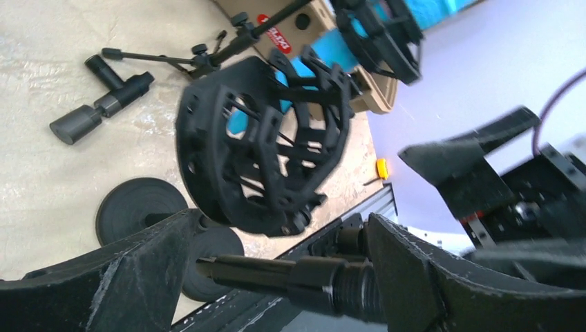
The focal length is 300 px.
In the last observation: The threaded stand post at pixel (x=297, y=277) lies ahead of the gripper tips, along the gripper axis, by 1.7 centimeters.
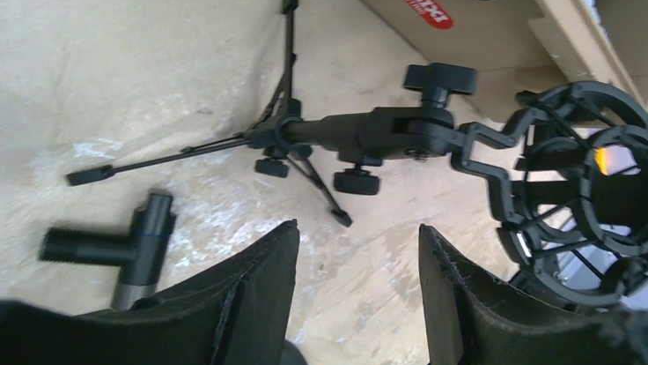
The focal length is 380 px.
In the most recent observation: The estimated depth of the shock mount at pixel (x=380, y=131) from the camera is 15.1 centimeters.
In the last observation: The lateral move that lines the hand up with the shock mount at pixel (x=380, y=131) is 0.8 centimeters right.
